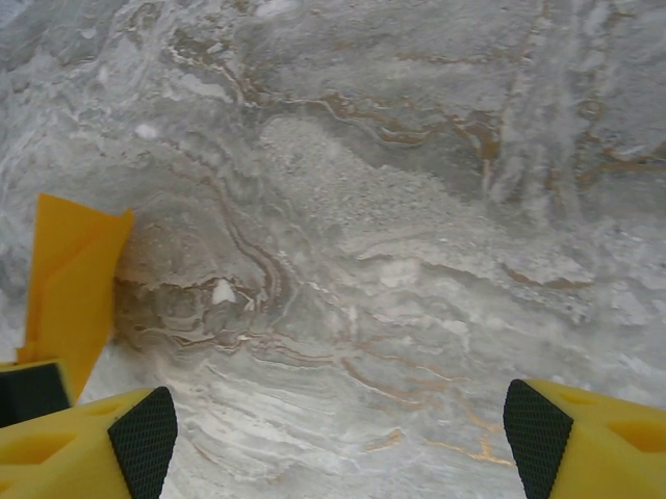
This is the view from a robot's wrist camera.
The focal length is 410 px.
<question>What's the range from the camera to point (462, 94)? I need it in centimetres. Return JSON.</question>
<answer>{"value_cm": 22.8}</answer>
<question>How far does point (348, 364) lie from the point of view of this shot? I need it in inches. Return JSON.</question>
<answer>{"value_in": 9.4}</answer>
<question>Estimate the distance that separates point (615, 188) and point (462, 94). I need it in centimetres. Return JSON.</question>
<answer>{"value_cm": 9.3}</answer>
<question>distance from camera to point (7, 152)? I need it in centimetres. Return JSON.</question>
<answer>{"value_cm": 49.3}</answer>
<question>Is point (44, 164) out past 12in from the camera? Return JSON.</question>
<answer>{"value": true}</answer>
